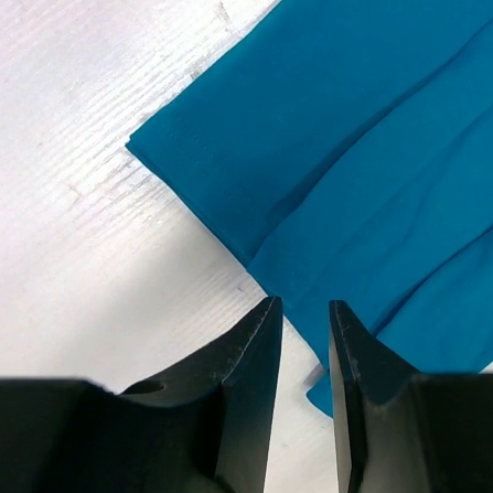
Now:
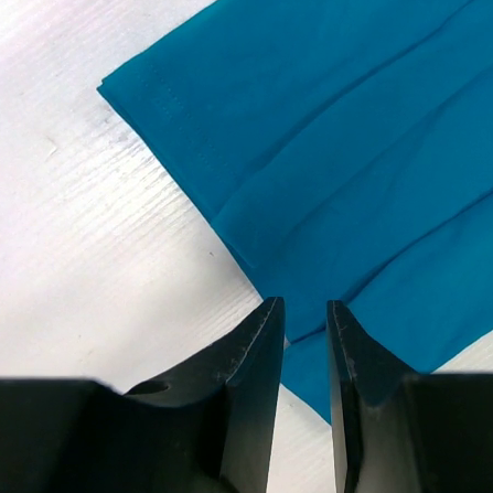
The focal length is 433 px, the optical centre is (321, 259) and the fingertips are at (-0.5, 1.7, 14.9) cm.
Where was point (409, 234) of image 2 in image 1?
[437, 257]
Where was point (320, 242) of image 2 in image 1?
[352, 272]
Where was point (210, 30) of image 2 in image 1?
[232, 76]
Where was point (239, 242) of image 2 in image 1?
[277, 285]
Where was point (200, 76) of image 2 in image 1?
[226, 123]
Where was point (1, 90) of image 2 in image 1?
[19, 142]
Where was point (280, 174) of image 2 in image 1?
[312, 213]
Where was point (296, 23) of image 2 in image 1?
[319, 61]
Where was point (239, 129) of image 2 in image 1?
[268, 171]
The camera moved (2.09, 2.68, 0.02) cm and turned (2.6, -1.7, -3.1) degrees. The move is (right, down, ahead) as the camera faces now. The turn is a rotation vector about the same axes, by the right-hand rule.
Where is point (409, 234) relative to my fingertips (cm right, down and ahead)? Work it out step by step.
In image 1: (437, 257)
Lens distortion: small
Without the rotation = (437, 257) rotated by (-2.6, 1.7, 3.1) degrees = (450, 283)
Parallax in y = 283 - 234 = 49 px
Pixels from centre = 283 - 259 = 24 px
Depth = (focal length * move down - pixels from centre * move ahead) / parallax = (433 * 2.68 - 24 * 0.02) / 49 = (1160.44 - 0.48) / 49 = 1159.96 / 49 = 23.7 cm
Right of the camera = (x - centre x) * depth / focal length = (409 - 321) * 23.7 / 433 = 4.8 cm
Down from the camera = (y - centre y) * depth / focal length = (234 - 259) * 23.7 / 433 = -1.4 cm
From the fingertips = (right, down, depth) - fingertips = (4.8, -1.4, 23.7) - (-0.5, 1.7, 14.9) = (5.3, -3.1, 8.8) cm
Between the fingers? no
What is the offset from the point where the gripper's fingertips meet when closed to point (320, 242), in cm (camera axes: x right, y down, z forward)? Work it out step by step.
In image 1: (352, 272)
Lens distortion: small
Without the rotation = (352, 272) rotated by (-2.6, 1.7, 3.1) degrees = (364, 294)
Parallax in y = 294 - 242 = 52 px
Pixels from centre = 294 - 259 = 35 px
Depth = (focal length * move down - pixels from centre * move ahead) / parallax = (433 * 2.68 - 35 * 0.02) / 52 = (1160.44 - 0.7) / 52 = 1159.74 / 52 = 22.3 cm
Right of the camera = (x - centre x) * depth / focal length = (320 - 321) * 22.3 / 433 = -0.1 cm
Down from the camera = (y - centre y) * depth / focal length = (242 - 259) * 22.3 / 433 = -0.9 cm
From the fingertips = (right, down, depth) - fingertips = (-0.1, -0.9, 22.3) - (-0.5, 1.7, 14.9) = (0.4, -2.6, 7.4) cm
Between the fingers? no
